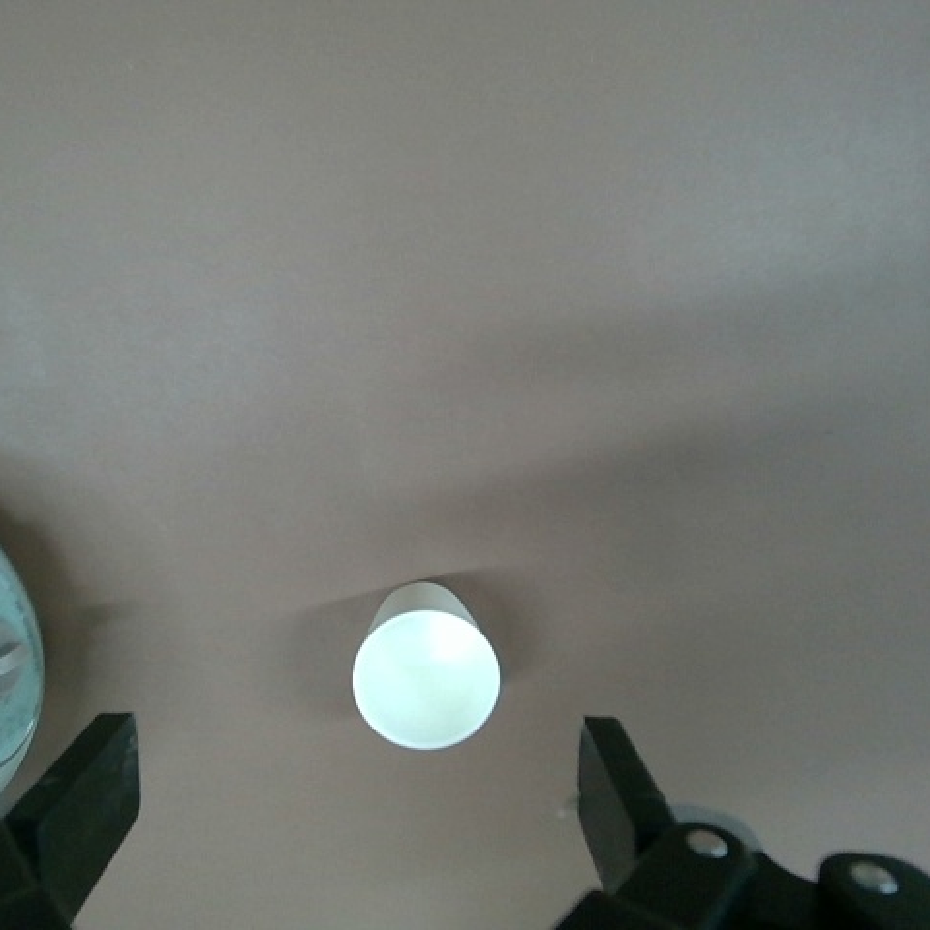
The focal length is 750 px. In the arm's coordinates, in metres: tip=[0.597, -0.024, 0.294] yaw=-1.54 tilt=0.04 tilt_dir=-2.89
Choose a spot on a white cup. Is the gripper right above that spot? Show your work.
White cup: at (427, 677)
Spot straight below the gripper: (384, 513)
Error right in the picture ≈ 0.023 m
Error up in the picture ≈ -0.073 m
Picture right, in the arm's axes = (cos(yaw), sin(yaw)) = (cos(-1.54), sin(-1.54)) = (0.031, -1.000)
Picture up, in the arm's axes = (-sin(yaw), cos(yaw)) = (1.000, 0.031)
Move = error right * picture right + error up * picture up = 0.023 * (0.031, -1.000) + (-0.073) * (1.000, 0.031) = (-0.072, -0.025) m
Target = tip + move = (0.597, -0.024) + (-0.072, -0.025) = (0.525, -0.049) m
Length of the move = sqrt((-0.072)^2 + (-0.025)^2) = 0.076 m
Lined up (within 0.02 m)? 0.076 >= 0.02, so no
